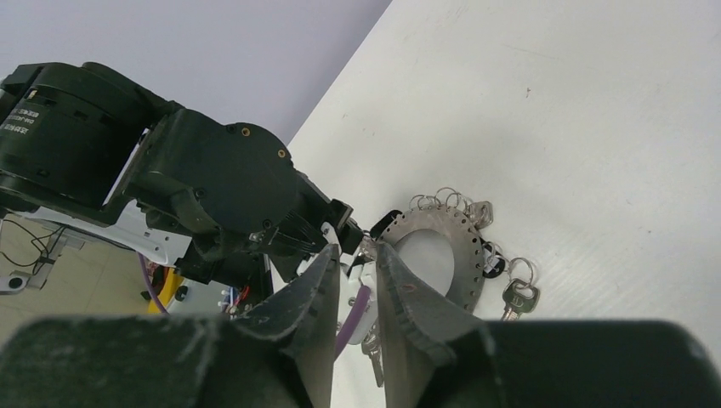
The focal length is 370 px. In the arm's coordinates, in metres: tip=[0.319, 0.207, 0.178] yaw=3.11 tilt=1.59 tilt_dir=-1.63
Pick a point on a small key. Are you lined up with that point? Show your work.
Small key: pixel (521, 303)
Spot straight below the gripper: (549, 348)
Gap right in the image ≈ -0.009 m
Gap up in the image ≈ 0.034 m
Image right, in the arm's axes = (cos(yaw), sin(yaw)) = (cos(3.11), sin(3.11)) = (-1.000, 0.032)
Image up, in the arm's axes = (-sin(yaw), cos(yaw)) = (-0.032, -1.000)
Move = gap right × image right + gap up × image up = -0.009 × (-1.000, 0.032) + 0.034 × (-0.032, -1.000) = (0.008, -0.034) m
Goal = tip + move = (0.319, 0.207) + (0.008, -0.034) = (0.327, 0.173) m
Length of the move = √(0.008² + (-0.034)²) = 0.035 m
Lined up (within 0.02 m)? 0.035 ≥ 0.02, so no
